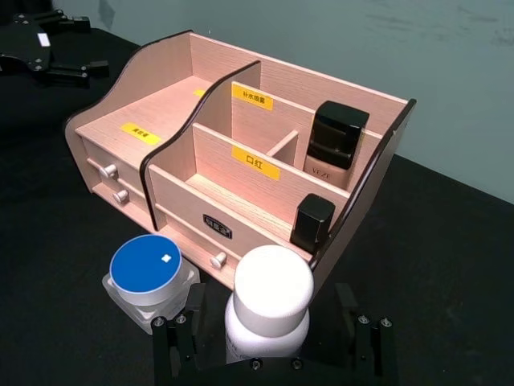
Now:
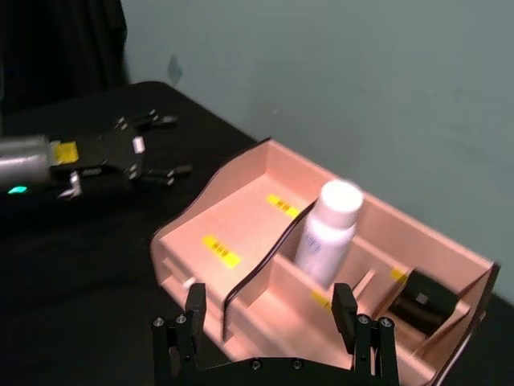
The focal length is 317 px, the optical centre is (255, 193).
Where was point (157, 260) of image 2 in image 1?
[78, 159]
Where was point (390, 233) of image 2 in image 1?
[315, 98]
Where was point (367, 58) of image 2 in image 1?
out of view
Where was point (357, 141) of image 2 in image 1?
[289, 41]
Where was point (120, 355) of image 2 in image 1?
[46, 253]
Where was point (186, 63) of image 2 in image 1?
[115, 0]
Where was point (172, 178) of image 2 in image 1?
[84, 73]
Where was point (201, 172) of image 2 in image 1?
hidden
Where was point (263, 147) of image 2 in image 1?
[184, 39]
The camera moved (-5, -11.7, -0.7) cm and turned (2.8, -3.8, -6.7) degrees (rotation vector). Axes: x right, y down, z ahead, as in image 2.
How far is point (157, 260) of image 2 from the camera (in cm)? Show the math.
Match in image 1: (78, 159)
Lens distortion: small
Without the rotation = (78, 159) rotated by (-2.8, 3.8, 6.7) degrees = (109, 157)
Disparity in y = 157 - 260 = -103 px
Pixels from centre = 157 - 193 = -36 px
Depth = (focal length * move down - pixels from centre * move ahead) / disparity = (317 * (-11.7) - (-36) * (-0.7)) / (-103) = (-3708.9 - 25.2) / (-103) = -3734.1 / (-103) = 36.3 cm
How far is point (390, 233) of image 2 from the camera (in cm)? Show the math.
Match in image 1: (315, 98)
Lens distortion: small
Without the rotation = (315, 98) rotated by (-2.8, 3.8, 6.7) degrees = (346, 122)
Disparity in y = 122 - 233 = -111 px
Pixels from centre = 122 - 193 = -71 px
Depth = (focal length * move down - pixels from centre * move ahead) / disparity = (317 * (-11.7) - (-71) * (-0.7)) / (-111) = (-3708.9 - 49.7) / (-111) = -3758.6 / (-111) = 33.9 cm
